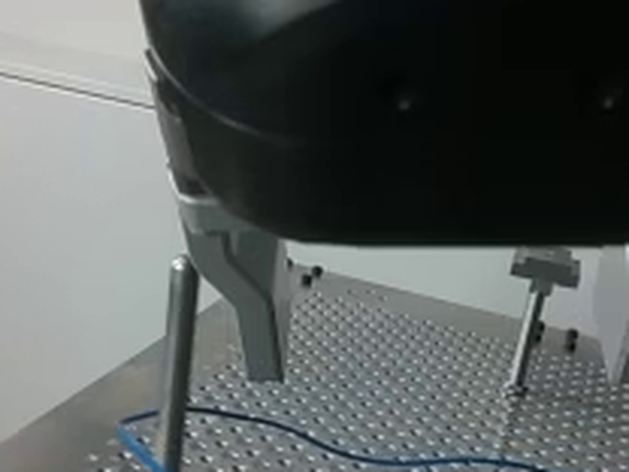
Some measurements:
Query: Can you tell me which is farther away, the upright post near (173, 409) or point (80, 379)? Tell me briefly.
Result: Point (80, 379) is more distant.
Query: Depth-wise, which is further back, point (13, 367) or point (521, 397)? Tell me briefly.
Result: point (13, 367)
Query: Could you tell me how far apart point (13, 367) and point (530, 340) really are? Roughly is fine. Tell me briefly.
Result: Just about 47 inches.
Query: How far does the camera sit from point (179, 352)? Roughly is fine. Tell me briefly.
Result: Around 15 inches.
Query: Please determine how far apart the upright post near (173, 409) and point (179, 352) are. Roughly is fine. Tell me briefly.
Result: Looks like 1 inch.
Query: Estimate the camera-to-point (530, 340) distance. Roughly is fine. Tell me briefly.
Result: It's about 26 inches away.
